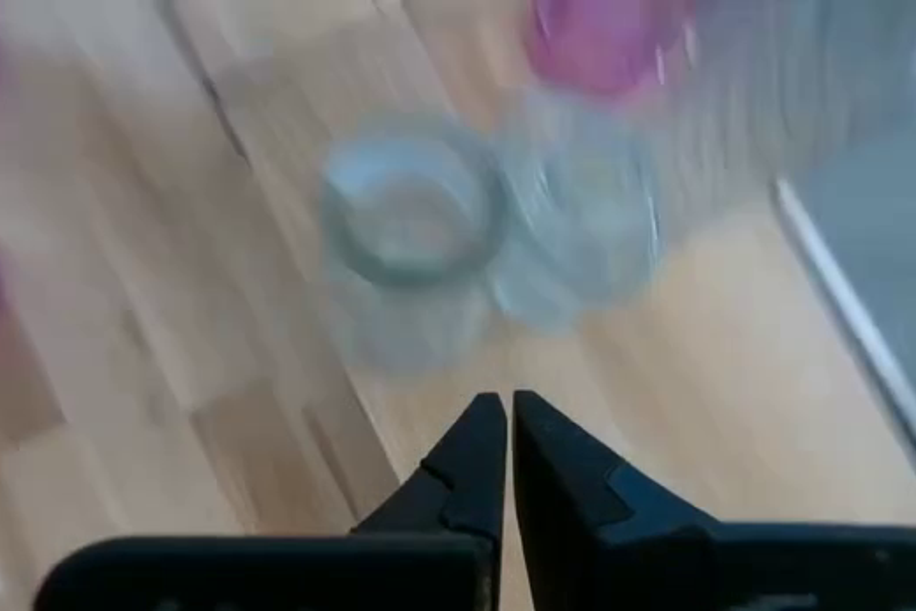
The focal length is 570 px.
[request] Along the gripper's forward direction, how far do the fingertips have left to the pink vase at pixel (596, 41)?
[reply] 14.1cm or so.
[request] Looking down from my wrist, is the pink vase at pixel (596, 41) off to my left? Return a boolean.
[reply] False
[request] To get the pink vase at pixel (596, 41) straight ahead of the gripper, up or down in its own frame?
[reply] Move up.
